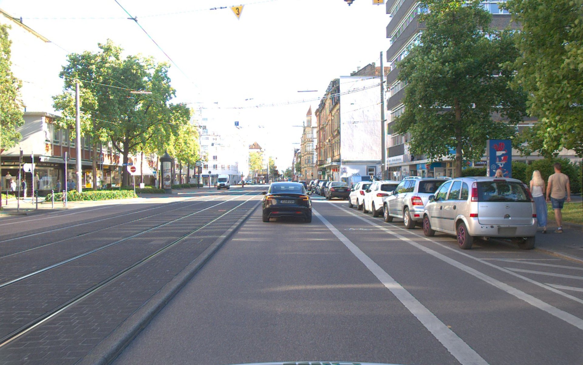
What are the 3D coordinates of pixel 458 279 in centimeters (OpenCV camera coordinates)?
(261, 153, 788)

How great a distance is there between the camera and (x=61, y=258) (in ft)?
32.7

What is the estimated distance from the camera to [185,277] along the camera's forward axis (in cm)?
777

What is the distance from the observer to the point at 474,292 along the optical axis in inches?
276

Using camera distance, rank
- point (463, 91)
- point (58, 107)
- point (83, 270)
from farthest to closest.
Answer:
point (58, 107) > point (463, 91) > point (83, 270)

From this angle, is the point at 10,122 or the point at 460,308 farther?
the point at 10,122

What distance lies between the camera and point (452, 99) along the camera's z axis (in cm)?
2858

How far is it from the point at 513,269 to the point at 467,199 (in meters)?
2.78

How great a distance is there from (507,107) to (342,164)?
42664 millimetres

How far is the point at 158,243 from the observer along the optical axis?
11971 millimetres

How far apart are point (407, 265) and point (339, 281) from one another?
190cm

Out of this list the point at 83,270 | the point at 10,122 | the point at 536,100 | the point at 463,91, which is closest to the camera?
the point at 83,270

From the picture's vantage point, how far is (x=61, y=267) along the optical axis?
9.03 m

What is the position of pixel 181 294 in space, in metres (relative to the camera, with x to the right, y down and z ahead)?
(-1.57, 1.49, 6.68)

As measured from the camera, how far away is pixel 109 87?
173 feet

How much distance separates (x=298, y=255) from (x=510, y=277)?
14.0ft

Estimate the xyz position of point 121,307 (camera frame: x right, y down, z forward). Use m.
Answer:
(-2.15, 1.50, 6.03)

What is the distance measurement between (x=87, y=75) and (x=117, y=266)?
4652 cm

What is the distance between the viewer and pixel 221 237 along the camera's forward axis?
42.0 feet

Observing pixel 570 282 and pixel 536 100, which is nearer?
pixel 570 282

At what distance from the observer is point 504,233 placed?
10.7m

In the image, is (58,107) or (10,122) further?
(58,107)

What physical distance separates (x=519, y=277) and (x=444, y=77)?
1886cm
